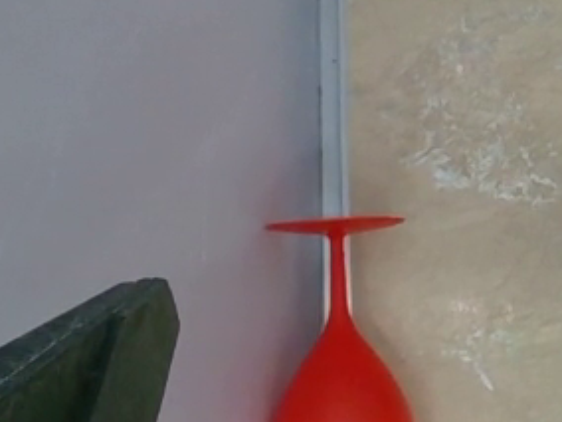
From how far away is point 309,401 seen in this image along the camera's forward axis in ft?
1.45

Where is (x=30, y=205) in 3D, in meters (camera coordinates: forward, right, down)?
(0.282, -0.077, -0.002)

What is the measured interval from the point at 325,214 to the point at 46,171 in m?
0.24

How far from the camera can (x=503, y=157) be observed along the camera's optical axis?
478 millimetres

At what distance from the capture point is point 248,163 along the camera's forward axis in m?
0.45

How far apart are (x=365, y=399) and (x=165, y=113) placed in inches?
7.12

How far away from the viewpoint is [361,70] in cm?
50.9

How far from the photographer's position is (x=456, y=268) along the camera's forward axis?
1.586 ft

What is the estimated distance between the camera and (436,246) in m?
0.49

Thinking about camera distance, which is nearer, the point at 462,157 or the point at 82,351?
the point at 82,351

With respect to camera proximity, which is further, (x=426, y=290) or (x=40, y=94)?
(x=426, y=290)

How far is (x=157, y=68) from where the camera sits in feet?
1.18

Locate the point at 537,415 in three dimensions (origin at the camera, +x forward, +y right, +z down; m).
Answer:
(0.465, 0.142, 0.114)

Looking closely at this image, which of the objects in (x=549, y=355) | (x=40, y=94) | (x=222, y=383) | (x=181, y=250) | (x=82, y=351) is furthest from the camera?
(x=549, y=355)

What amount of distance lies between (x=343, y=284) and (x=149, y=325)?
32.9 centimetres

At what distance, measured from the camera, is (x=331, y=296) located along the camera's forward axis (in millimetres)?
467

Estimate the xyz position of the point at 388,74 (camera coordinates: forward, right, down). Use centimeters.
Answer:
(50.3, 6.5, -8.2)

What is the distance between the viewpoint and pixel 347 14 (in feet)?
1.69

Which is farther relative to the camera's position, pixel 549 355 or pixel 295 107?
pixel 295 107

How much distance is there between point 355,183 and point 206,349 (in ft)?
0.50

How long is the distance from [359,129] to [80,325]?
399 mm

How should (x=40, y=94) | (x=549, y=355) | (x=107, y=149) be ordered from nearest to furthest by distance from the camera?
(x=40, y=94) → (x=107, y=149) → (x=549, y=355)

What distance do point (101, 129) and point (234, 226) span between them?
0.12 m
